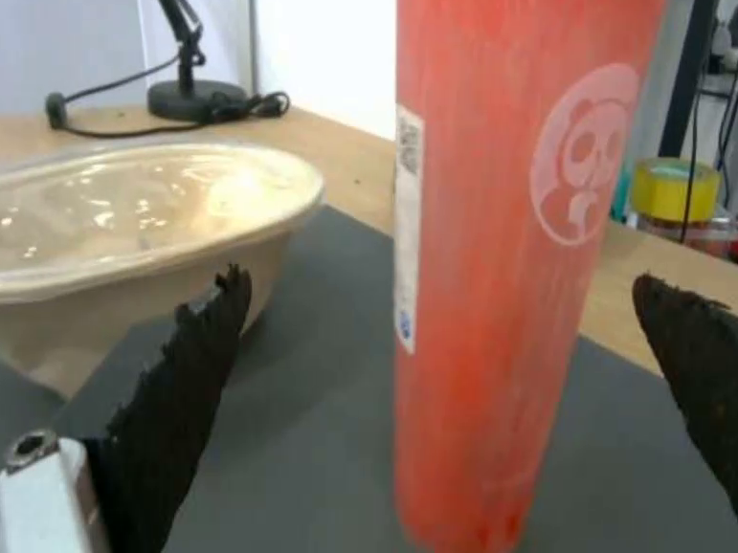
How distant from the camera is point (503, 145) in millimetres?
109

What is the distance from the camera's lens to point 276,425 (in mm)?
224

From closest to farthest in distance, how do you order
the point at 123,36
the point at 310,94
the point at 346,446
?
the point at 346,446
the point at 310,94
the point at 123,36

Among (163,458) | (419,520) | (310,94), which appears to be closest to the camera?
(163,458)

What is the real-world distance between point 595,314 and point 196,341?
0.29 m

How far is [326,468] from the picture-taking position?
20.7cm

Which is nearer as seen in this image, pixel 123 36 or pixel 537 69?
pixel 537 69

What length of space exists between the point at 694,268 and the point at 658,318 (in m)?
0.37

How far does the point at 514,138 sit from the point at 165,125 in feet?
2.23

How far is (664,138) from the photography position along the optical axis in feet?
3.39

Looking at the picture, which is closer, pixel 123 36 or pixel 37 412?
pixel 37 412

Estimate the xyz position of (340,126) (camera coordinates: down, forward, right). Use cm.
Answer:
(-17.5, 73.3, -4.4)

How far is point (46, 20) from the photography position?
1.01 metres

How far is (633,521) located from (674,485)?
3.4 centimetres

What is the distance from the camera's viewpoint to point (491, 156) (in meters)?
0.11

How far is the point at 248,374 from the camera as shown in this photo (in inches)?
9.81

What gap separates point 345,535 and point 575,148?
0.14m

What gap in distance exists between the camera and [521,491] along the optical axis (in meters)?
0.17

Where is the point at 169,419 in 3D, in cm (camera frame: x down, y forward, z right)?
(2.0, 8.8, -3.6)

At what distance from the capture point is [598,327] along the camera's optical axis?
30.2cm

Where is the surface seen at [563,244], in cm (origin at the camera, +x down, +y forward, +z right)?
(-0.7, 12.3, 5.3)

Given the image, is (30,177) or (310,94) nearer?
(30,177)

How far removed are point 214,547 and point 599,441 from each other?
18.1 cm
